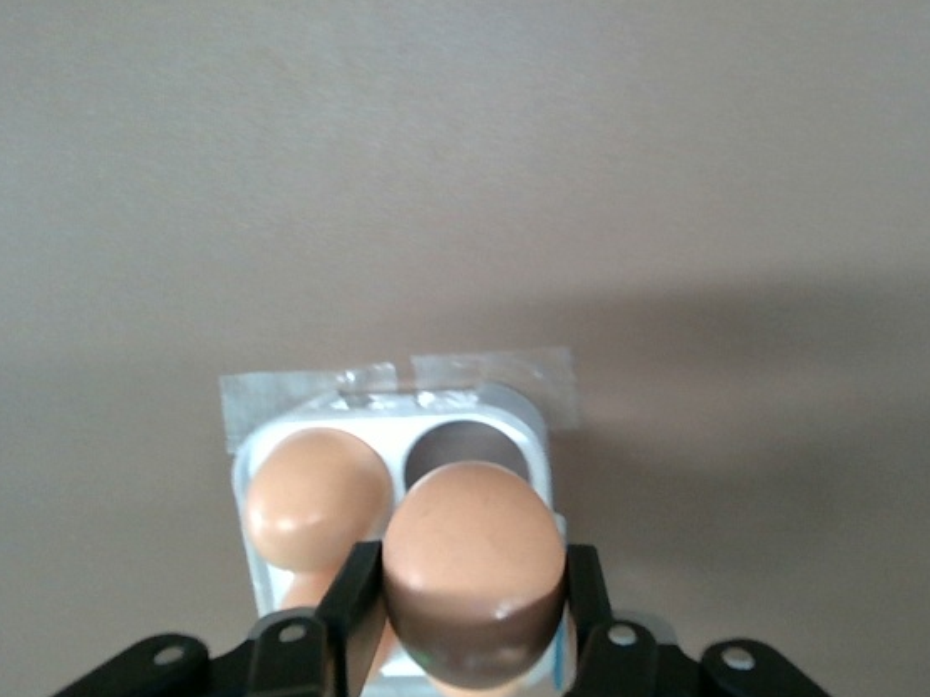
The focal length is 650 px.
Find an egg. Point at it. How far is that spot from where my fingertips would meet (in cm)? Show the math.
Where the fingertips would meet: pixel (477, 580), depth ≈ 16.4 cm
Egg: pixel (473, 547), depth ≈ 14.0 cm
Ahead = object depth − fingertip depth = 14.0 − 16.4 = -2.4 cm
Right of the fingertips ≈ 0.1 cm
Down from the fingertips ≈ -1.6 cm
Straight-line distance = √(ahead² + right² + down²) = √((-2.4)² + 0.1² + (-1.6)²) = 2.9 cm
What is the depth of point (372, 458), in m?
0.200
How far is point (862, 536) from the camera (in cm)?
23.6
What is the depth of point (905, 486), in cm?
23.1
